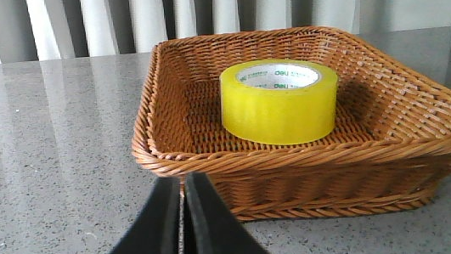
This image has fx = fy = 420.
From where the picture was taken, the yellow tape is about 361 millimetres away.
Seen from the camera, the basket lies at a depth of 268 millimetres.
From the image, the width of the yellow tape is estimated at 105 millimetres.
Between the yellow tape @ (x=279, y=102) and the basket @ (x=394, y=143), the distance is 110 millimetres.
